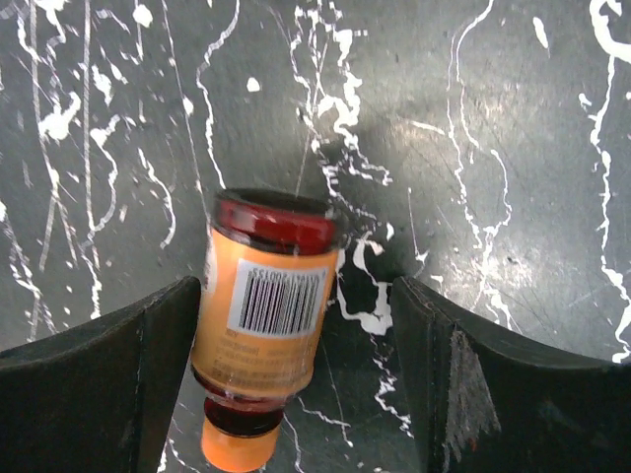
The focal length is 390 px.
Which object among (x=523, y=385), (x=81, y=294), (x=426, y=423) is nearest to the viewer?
(x=523, y=385)

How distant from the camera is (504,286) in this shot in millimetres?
150

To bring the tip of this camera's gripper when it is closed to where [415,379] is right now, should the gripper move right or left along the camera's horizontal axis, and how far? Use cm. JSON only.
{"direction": "right", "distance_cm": 3.8}

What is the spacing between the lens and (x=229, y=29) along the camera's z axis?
0.463 feet

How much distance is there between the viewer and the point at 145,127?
0.151m

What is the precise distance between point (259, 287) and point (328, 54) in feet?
0.286

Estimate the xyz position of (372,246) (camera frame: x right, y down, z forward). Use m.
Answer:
(0.022, 0.003, 0.152)

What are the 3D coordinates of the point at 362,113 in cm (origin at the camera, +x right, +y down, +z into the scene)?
(1.7, -4.6, 14.2)

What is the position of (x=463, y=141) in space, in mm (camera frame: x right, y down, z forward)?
(54, -36, 141)

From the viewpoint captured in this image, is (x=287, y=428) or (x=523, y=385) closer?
(x=523, y=385)

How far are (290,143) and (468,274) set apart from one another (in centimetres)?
8.5

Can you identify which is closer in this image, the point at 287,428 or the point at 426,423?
the point at 426,423

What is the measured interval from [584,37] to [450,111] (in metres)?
0.049

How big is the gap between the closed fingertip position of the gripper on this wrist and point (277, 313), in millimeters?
31

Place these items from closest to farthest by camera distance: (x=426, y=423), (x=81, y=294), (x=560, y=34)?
1. (x=426, y=423)
2. (x=560, y=34)
3. (x=81, y=294)

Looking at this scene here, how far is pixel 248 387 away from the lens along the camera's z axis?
0.402 feet

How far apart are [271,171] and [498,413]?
11.1 centimetres

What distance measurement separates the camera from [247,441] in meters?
0.135

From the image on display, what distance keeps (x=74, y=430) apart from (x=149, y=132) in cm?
11.5

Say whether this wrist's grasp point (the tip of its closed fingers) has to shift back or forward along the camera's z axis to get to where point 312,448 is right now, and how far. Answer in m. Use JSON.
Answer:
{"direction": "forward", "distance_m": 0.023}

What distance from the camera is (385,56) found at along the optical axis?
13.8cm

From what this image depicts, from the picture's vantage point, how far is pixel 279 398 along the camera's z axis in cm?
12.8

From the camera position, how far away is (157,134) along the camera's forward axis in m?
0.152

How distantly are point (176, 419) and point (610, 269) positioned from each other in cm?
19.2

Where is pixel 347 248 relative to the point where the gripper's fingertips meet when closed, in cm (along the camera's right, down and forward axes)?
(2.0, -1.3, 0.4)

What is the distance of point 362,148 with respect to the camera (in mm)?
145
